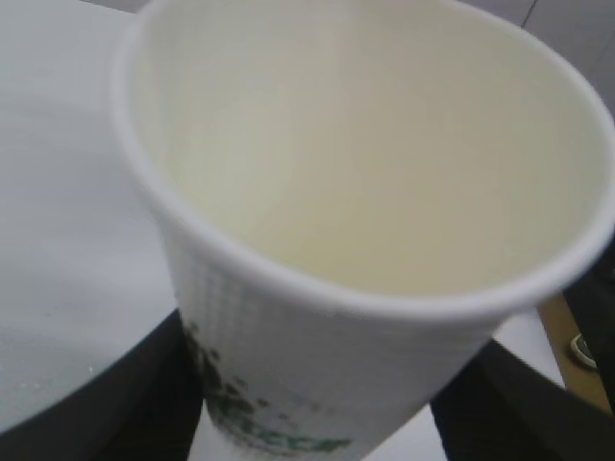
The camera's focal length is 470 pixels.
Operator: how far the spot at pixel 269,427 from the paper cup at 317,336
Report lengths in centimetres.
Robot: 4.2 cm.
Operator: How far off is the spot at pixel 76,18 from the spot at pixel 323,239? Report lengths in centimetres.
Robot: 43.2 cm.
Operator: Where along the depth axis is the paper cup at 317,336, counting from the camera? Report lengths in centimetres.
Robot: 5.9 cm.
